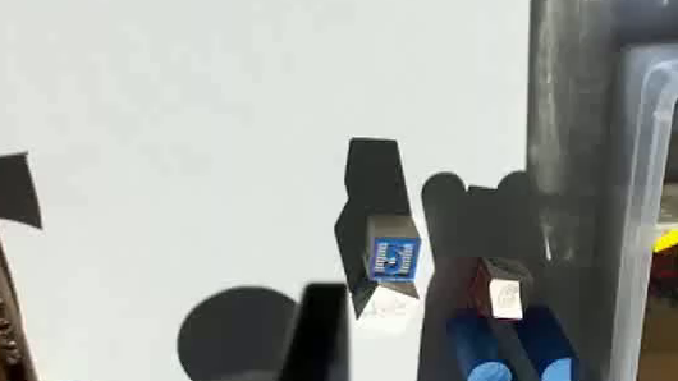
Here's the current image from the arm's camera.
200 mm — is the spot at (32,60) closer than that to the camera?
No

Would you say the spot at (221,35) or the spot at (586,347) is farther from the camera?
The spot at (586,347)

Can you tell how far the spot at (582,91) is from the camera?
Roughly 564 mm

